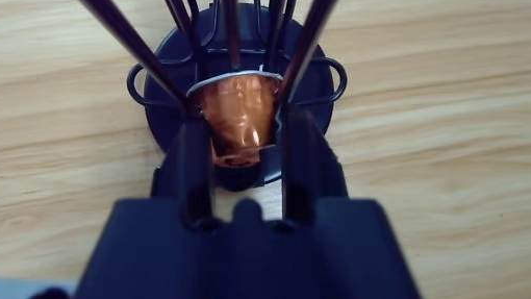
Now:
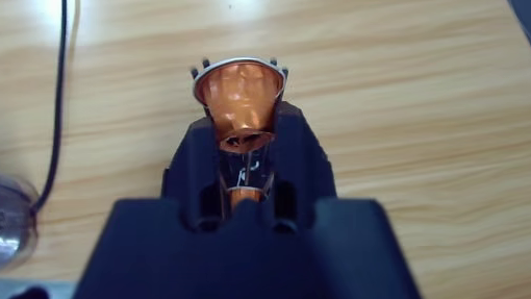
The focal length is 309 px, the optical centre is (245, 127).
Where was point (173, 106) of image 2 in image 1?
out of view
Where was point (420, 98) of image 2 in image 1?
out of view
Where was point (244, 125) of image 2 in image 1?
moved
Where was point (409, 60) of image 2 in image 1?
out of view
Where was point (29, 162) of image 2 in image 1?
out of view
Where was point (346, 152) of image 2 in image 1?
[421, 52]
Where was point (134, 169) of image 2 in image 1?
[41, 77]
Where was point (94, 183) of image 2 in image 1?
out of view
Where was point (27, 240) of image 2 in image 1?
out of view
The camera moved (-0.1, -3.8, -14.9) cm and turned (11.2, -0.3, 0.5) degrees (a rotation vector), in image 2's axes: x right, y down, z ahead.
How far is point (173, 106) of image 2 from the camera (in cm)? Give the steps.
Match in image 1: out of view, so can't triangulate
Depth by eye: about 36.1 cm
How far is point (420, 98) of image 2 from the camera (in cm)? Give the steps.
Match in image 1: out of view, so can't triangulate
Depth by eye: about 37.3 cm
